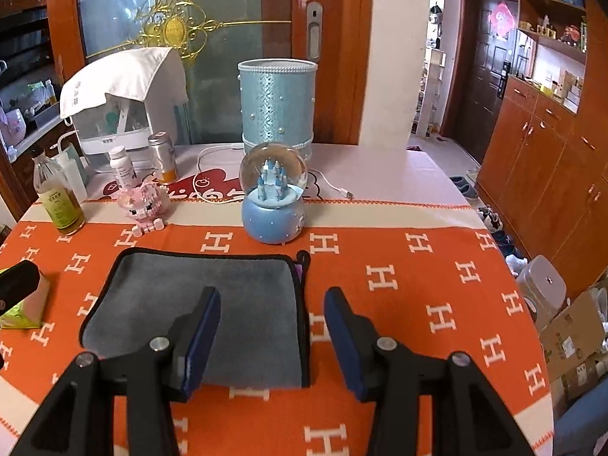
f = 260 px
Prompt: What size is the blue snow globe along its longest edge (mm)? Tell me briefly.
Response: It measures roughly 152 mm.

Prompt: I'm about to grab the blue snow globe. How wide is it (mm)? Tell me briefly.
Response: Somewhere near 84 mm.

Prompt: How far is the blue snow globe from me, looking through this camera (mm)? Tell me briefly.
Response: Its depth is about 365 mm.

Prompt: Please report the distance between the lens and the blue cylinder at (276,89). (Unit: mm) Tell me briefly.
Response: Roughly 374 mm from the viewpoint.

